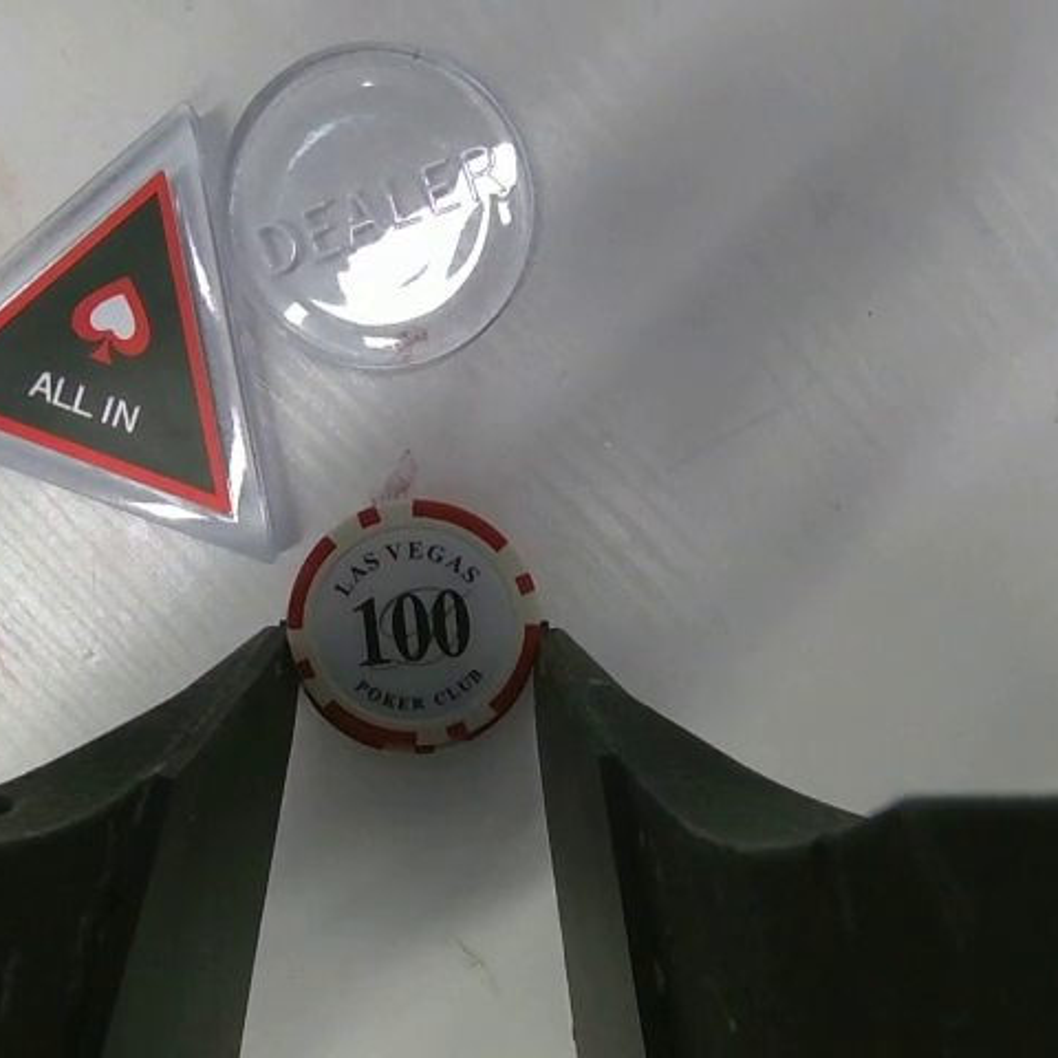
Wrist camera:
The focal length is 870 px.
Q: Would you mind estimating how wide the poker chip @ <413, 605> is in metres?
A: The poker chip @ <413, 605>: about 0.042 m.
Q: In three-dimensional space, how far apart are the triangular marker @ <84, 369> and the poker chip @ <413, 605> in metres?
A: Roughly 0.064 m in a straight line.
